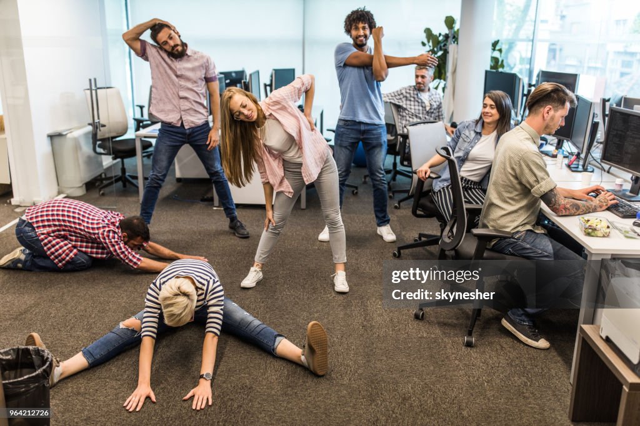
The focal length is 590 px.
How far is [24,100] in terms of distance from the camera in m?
4.63

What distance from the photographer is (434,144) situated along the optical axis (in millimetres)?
4004

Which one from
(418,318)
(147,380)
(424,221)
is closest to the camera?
(147,380)

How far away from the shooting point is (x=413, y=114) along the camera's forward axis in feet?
16.4

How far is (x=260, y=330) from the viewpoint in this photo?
2.74m

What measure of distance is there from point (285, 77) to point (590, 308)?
421 centimetres

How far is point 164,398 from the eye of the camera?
2.41 metres

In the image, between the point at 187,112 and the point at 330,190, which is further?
the point at 187,112

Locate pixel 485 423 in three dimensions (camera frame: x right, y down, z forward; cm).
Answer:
(64, 82, 227)

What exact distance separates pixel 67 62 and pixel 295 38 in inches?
120

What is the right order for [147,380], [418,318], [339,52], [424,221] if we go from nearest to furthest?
1. [147,380]
2. [418,318]
3. [339,52]
4. [424,221]

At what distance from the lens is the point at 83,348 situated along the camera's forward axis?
106 inches

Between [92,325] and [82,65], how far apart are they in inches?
118

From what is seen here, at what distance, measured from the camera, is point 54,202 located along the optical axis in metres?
3.50

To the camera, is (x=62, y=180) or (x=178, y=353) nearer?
(x=178, y=353)

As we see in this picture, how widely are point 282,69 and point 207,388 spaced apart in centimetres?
415

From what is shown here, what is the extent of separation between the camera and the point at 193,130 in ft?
13.1

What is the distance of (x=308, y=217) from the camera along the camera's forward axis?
4719mm

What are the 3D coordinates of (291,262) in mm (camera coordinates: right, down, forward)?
(-184, 322, 3803)

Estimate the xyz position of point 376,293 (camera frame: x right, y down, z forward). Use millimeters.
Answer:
(326, 464, 3383)

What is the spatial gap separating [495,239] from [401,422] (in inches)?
41.4

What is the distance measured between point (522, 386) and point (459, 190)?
36.6 inches

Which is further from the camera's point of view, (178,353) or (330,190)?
(330,190)
